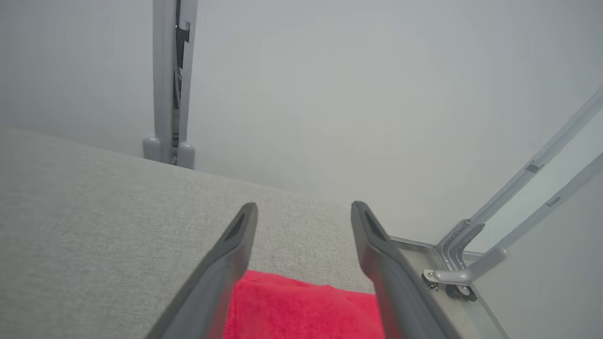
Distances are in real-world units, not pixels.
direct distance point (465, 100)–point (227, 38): 53.1 centimeters.
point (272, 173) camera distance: 62.0 centimeters.
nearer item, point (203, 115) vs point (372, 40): Point (372, 40).
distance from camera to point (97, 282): 17.0 centimeters.
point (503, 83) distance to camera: 50.1 centimeters.
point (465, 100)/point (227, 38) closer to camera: Point (227, 38).
